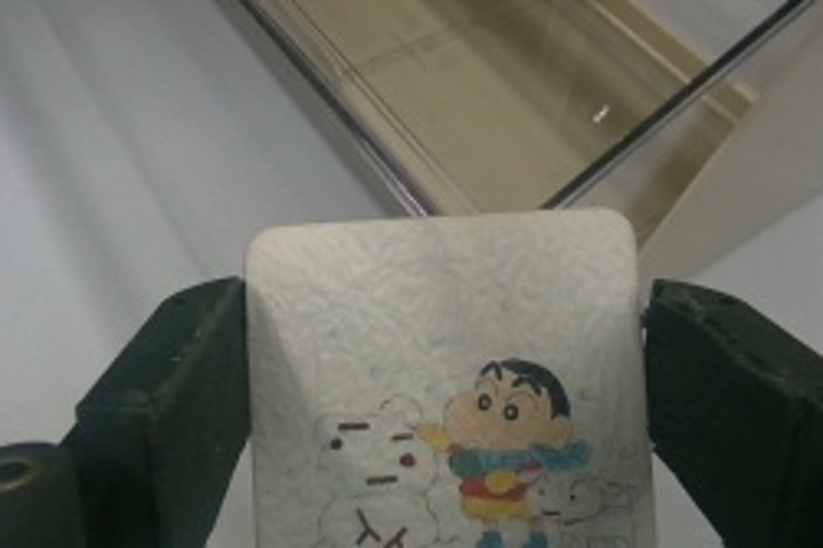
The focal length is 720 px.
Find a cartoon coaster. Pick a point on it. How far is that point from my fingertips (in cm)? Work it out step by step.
Where the fingertips would meet: at (442, 329), depth ≈ 11.2 cm
Cartoon coaster: at (450, 461), depth ≈ 8.3 cm
Forward = object depth - fingertip depth = 8.3 - 11.2 = -2.9 cm
Right of the fingertips ≈ -0.1 cm
Down from the fingertips ≈ 1.4 cm
Total distance = √(forward² + right² + down²) = √((-2.9)² + (-0.1)² + 1.4²) = 3.2 cm
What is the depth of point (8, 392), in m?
0.204
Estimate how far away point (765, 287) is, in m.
0.231
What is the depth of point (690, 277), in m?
0.230
